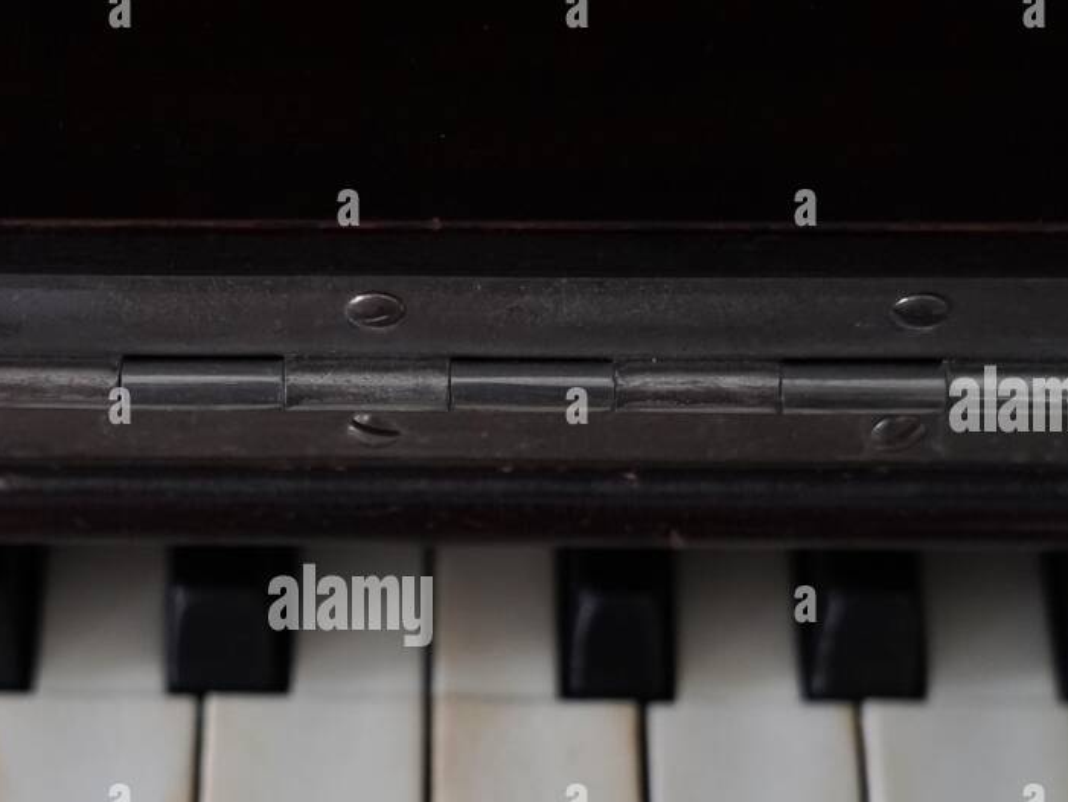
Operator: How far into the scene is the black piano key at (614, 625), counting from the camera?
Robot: It's 0.328 m away.
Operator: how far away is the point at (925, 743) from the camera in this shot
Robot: I'd estimate 0.326 m.
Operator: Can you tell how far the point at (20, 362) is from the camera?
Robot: Somewhere near 0.295 m.
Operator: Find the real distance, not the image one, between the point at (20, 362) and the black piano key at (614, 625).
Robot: Straight line: 0.074 m.
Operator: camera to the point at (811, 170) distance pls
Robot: Roughly 0.283 m from the viewpoint.
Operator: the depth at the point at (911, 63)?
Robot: 0.286 m, roughly.
